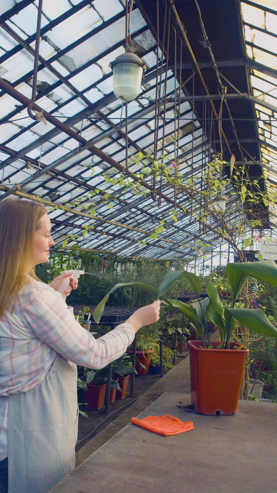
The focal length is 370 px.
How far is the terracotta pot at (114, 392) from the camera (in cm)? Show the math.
Endpoints: (113, 379), (111, 404)
True size ≈ 23.2 cm
Size in pixels = sqrt((113 - 111)^2 + (404 - 379)^2) = 25 px
Depth = focal length * true size / size in pixels = 370 * 23.2 / 25 = 343.4 cm
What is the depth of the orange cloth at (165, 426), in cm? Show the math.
Endpoints: (136, 425), (191, 422)
True size ≈ 17.6 cm
Size in pixels = sqrt((191 - 136)^2 + (425 - 422)^2) = 55 px
Depth = focal length * true size / size in pixels = 370 * 17.6 / 55 = 118.4 cm
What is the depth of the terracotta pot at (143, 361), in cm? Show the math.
Endpoints: (141, 350), (141, 375)
True size ≈ 29.5 cm
Size in pixels = 375 - 350 = 25 px
Depth = focal length * true size / size in pixels = 370 * 29.5 / 25 = 436.6 cm
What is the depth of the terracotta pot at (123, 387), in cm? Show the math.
Endpoints: (124, 376), (119, 399)
True size ≈ 23.1 cm
Size in pixels = sqrt((124 - 119)^2 + (399 - 376)^2) = 24 px
Depth = focal length * true size / size in pixels = 370 * 23.1 / 24 = 356.1 cm
